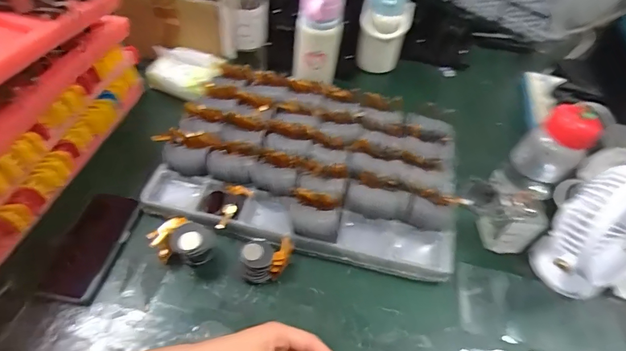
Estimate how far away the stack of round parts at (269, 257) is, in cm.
52.3
